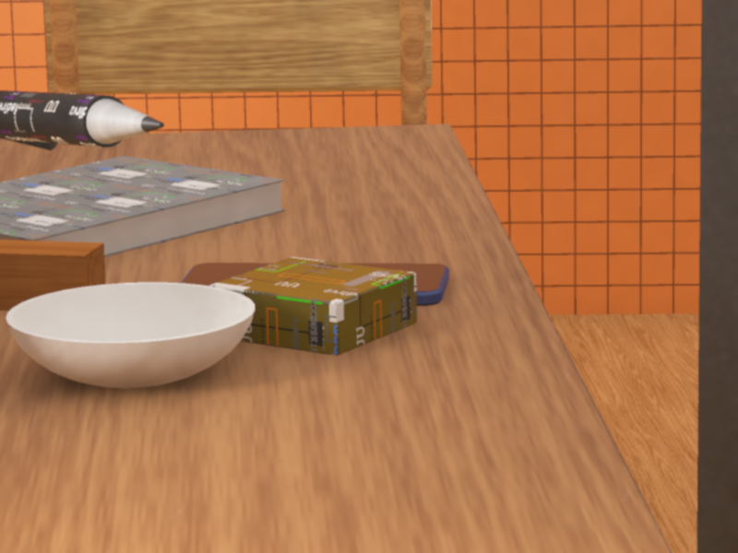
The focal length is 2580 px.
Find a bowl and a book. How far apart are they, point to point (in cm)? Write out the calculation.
Bowl: pixel (131, 323), depth ~ 135.2 cm
Book: pixel (131, 203), depth ~ 162.2 cm
Difference in the image plane ~ 7.5 cm
Depth difference = 162.2 - 135.2 = 27.0 cm
Straight-line distance = sqrt(difference in the image plane**2 + depth difference**2) = sqrt(7.5**2 + 27.0**2) = 28.0 cm
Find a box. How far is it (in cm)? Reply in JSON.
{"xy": [325, 304], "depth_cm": 133.0}
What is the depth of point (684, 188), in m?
4.01
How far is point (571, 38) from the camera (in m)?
3.97
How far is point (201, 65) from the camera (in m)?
2.81
